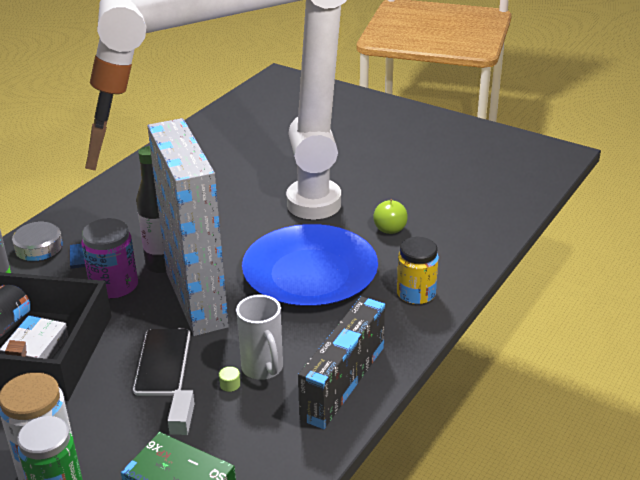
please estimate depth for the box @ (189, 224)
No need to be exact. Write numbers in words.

Five feet.

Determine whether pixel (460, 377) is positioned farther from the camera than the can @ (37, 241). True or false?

True.

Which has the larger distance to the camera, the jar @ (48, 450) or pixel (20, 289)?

Pixel (20, 289).

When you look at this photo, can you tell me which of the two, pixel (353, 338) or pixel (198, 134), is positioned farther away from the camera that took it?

Pixel (198, 134).

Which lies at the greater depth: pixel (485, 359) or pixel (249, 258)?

Pixel (485, 359).

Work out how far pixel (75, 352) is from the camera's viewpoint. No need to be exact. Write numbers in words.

Five feet.

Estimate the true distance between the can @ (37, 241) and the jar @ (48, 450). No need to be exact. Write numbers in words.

Two feet.

